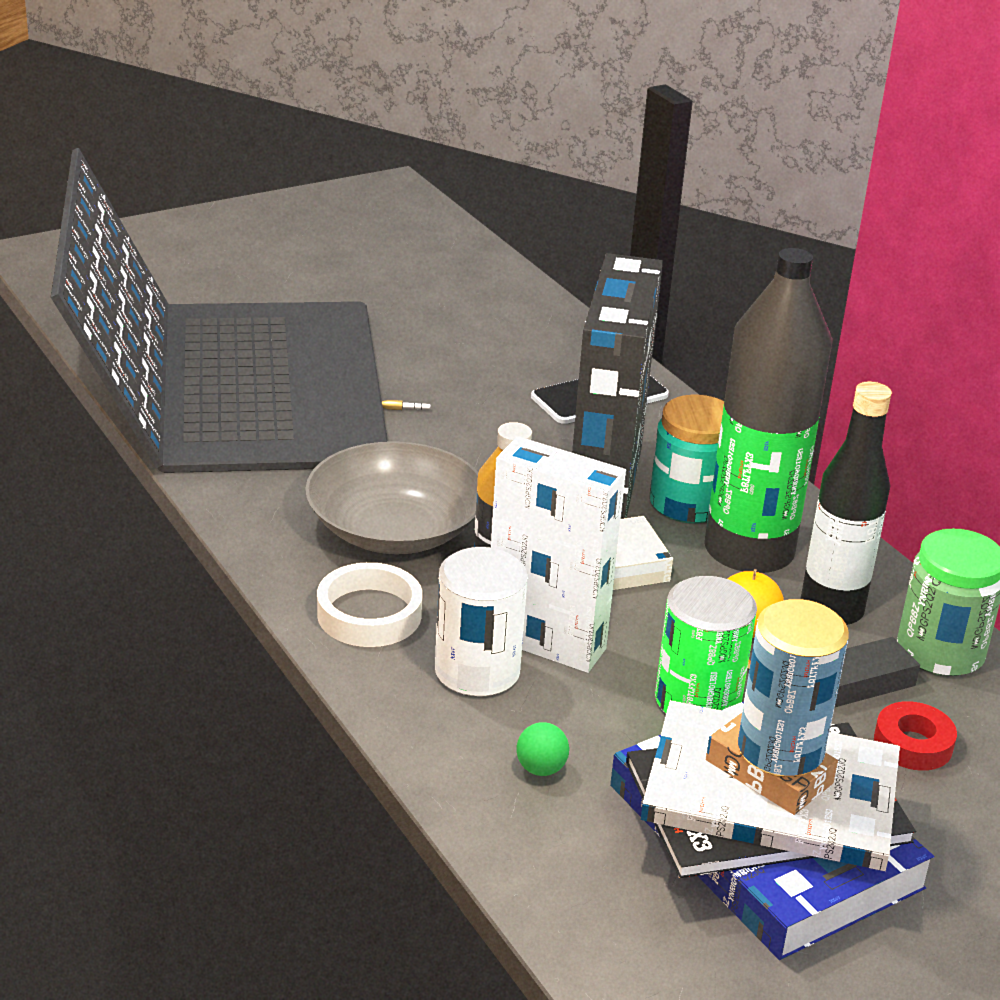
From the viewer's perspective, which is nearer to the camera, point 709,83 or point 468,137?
point 709,83

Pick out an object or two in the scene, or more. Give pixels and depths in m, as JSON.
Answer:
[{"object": "plug", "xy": [401, 405], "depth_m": 1.945}, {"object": "can", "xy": [792, 687], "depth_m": 1.316}]

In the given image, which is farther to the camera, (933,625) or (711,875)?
(933,625)

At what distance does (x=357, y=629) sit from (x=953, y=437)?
64.97 inches

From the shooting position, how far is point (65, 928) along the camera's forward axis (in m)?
2.397

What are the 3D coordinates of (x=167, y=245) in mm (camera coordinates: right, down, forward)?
(-408, -312, 2249)

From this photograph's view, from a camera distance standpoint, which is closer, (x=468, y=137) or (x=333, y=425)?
(x=333, y=425)

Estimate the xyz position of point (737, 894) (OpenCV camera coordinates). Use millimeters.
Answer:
(176, 292, 1358)

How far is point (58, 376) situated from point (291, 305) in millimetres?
1593

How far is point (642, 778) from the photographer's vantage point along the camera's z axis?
142.0cm

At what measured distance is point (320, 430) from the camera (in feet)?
6.188

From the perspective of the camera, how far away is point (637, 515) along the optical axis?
180.8 cm

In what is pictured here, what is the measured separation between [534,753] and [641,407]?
0.448 metres

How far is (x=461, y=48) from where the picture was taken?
448.6 centimetres

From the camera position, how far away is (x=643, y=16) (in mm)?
4224

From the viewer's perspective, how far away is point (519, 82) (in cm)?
445.7

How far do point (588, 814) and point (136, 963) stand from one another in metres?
1.108

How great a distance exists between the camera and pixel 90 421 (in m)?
3.445
